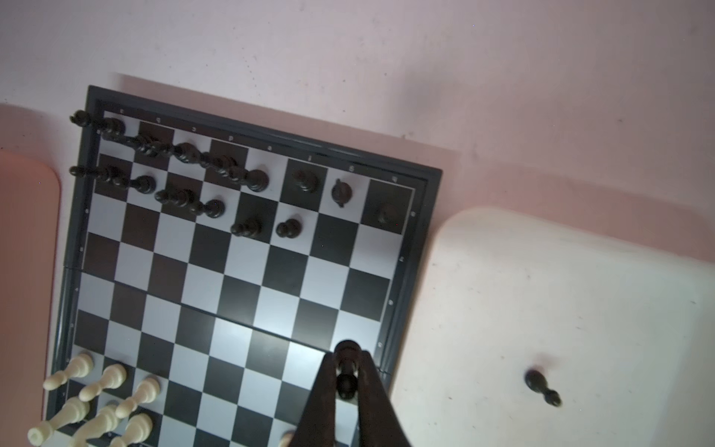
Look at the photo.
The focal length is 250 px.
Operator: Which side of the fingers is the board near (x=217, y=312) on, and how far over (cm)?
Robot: left: 8.7
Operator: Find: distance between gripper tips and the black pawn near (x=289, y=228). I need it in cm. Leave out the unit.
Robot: 8.3
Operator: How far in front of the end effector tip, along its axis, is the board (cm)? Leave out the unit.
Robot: 6.9
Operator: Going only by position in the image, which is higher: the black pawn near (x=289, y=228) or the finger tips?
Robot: the black pawn near (x=289, y=228)
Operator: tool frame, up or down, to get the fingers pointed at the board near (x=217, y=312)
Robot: down
